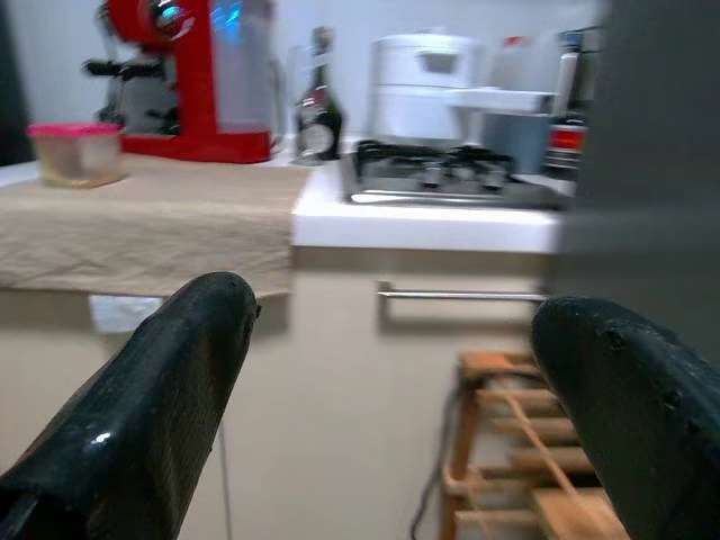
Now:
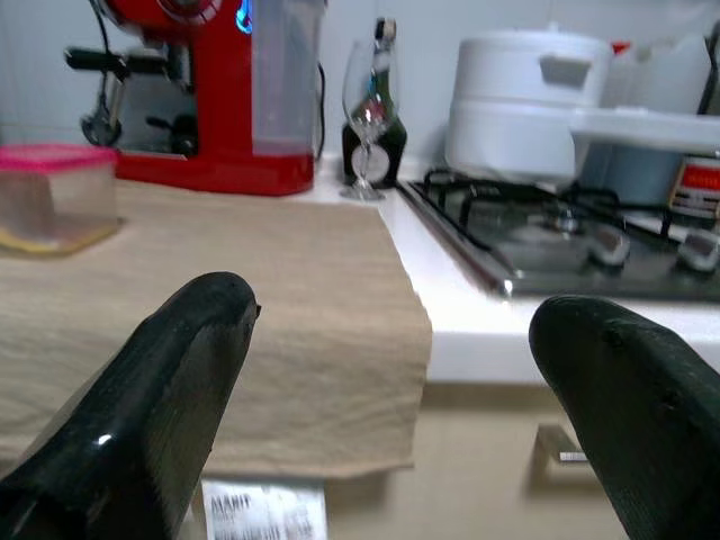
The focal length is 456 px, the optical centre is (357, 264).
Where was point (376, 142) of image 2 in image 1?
[316, 121]
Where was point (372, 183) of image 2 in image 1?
[319, 155]
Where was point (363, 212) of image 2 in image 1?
[299, 170]
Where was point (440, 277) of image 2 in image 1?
[322, 196]
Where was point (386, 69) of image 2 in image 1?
[322, 66]
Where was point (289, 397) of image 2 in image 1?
[216, 252]
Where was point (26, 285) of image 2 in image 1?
[70, 197]
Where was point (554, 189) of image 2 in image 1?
[445, 150]
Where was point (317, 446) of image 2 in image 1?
hidden
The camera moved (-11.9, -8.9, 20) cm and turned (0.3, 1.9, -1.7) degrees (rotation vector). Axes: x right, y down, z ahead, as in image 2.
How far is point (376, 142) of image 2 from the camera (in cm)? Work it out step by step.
In image 1: (316, 121)
Lens distortion: small
Corrected for the turn = (316, 121) rotated by (-0.3, -1.9, 1.7) degrees = (305, 122)
Shift in x = 305 - 376 = -71 px
Pixels from centre = 305 - 357 = -52 px
Depth = (focal length * move right - pixels from centre * move ahead) / shift = (456 * (-11.9) - (-52) * 20) / (-71) = (-5426.4 - (-1040)) / (-71) = -4386.4 / (-71) = 61.8 cm
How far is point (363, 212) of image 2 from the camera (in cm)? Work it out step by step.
In image 1: (299, 170)
Lens distortion: small
Corrected for the turn = (299, 170) rotated by (-0.3, -1.9, 1.7) degrees = (286, 170)
Shift in x = 286 - 363 = -77 px
Pixels from centre = 286 - 357 = -71 px
Depth = (focal length * move right - pixels from centre * move ahead) / shift = (456 * (-11.9) - (-71) * 20) / (-77) = (-5426.4 - (-1420)) / (-77) = -4006.4 / (-77) = 52.0 cm
